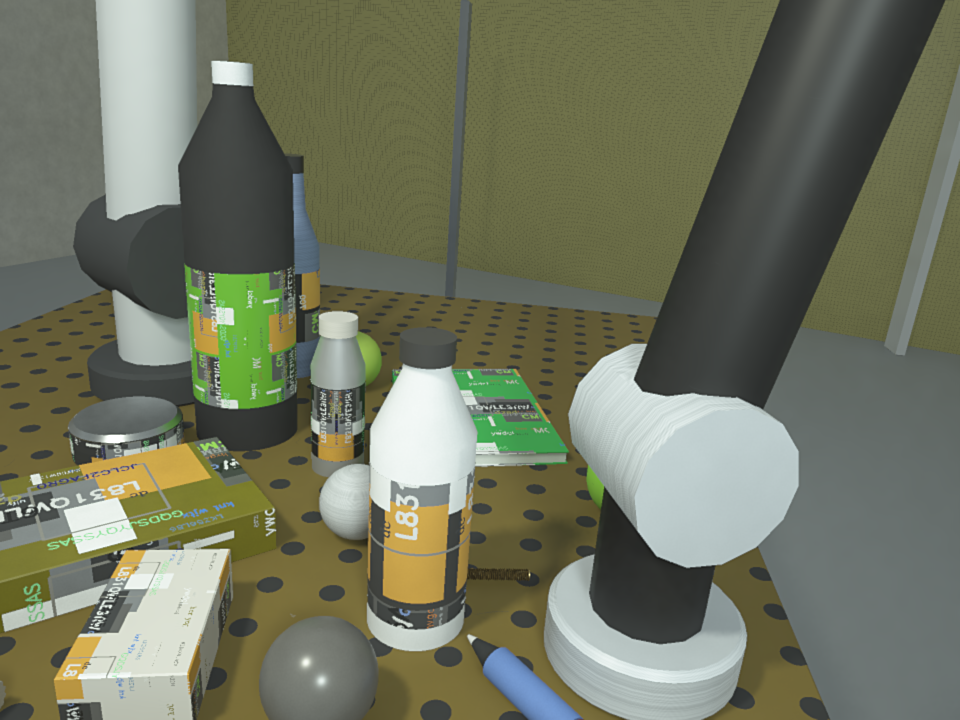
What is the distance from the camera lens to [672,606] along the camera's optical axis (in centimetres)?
37.7

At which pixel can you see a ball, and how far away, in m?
(319, 672), 0.331 m

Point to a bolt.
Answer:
(498, 574)

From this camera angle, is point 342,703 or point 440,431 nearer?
point 342,703

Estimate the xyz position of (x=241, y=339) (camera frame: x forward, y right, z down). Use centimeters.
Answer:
(59.4, -19.4, -1.7)

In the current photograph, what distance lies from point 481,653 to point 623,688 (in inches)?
3.08

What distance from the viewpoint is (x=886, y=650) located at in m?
1.40

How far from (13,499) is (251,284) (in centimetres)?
22.1

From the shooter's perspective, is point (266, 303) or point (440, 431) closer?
point (440, 431)

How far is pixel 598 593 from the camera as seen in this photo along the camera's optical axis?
1.315 feet

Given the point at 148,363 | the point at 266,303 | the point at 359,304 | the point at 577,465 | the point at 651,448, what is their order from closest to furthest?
the point at 651,448
the point at 266,303
the point at 577,465
the point at 148,363
the point at 359,304

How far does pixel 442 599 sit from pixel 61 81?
13.615ft

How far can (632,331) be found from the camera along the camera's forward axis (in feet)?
3.42

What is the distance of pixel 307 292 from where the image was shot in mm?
767

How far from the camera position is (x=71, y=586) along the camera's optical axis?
1.387 ft

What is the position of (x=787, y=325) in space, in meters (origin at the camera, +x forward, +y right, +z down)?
(0.335, 0.141, -0.016)

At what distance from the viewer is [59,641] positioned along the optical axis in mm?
405

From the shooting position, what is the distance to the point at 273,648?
347mm

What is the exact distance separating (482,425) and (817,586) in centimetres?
122.9
